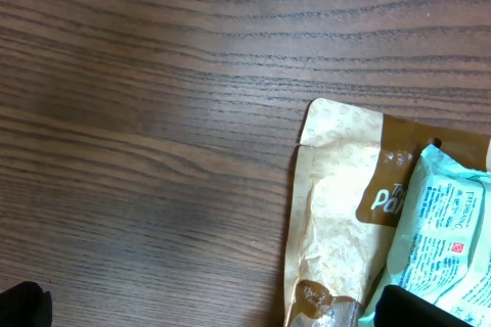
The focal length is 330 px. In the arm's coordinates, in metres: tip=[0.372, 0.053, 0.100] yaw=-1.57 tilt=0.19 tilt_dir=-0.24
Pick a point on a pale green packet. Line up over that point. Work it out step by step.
Pale green packet: at (459, 255)
Spot straight below the gripper: (194, 193)
Offset right in the image ≈ 0.140 m
Offset up in the image ≈ -0.024 m
Image right, in the arm's axes = (cos(yaw), sin(yaw)) = (cos(-1.57), sin(-1.57)) = (0.001, -1.000)
Image up, in the arm's axes = (-sin(yaw), cos(yaw)) = (1.000, 0.001)
Move = offset right · image right + offset up · image up = 0.140 · (0.001, -1.000) + (-0.024) · (1.000, 0.001) = (-0.024, -0.140) m
Goal = tip + move = (0.372, 0.053) + (-0.024, -0.140) = (0.348, -0.087) m
Distance to move = √((-0.024)² + (-0.140)²) = 0.142 m
Lined up already (within 0.02 m)? 0.142 ≥ 0.02, so no
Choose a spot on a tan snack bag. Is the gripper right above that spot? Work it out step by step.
Tan snack bag: at (361, 147)
Spot straight below the gripper: (194, 193)
Offset right in the image ≈ 0.094 m
Offset up in the image ≈ 0.029 m
Image right, in the arm's axes = (cos(yaw), sin(yaw)) = (cos(-1.57), sin(-1.57)) = (0.001, -1.000)
Image up, in the arm's axes = (-sin(yaw), cos(yaw)) = (1.000, 0.001)
Move = offset right · image right + offset up · image up = 0.094 · (0.001, -1.000) + 0.029 · (1.000, 0.001) = (0.029, -0.094) m
Goal = tip + move = (0.372, 0.053) + (0.029, -0.094) = (0.401, -0.041) m
Distance to move = √(0.029² + (-0.094)²) = 0.098 m
Lined up (within 0.02 m)? 0.098 ≥ 0.02, so no
